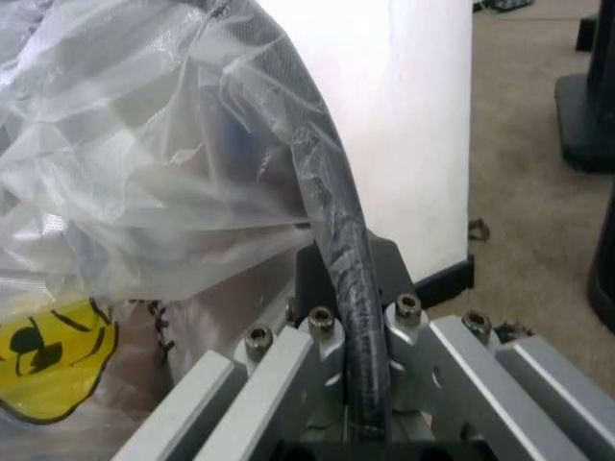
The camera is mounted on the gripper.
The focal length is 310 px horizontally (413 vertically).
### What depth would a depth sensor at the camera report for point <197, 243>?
128 mm

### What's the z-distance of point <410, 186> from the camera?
493 mm

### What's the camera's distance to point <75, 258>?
137 mm

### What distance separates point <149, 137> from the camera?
117 mm

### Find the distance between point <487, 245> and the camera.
657 mm

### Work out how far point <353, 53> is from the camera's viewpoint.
409 mm

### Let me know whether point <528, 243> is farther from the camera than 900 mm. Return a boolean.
false

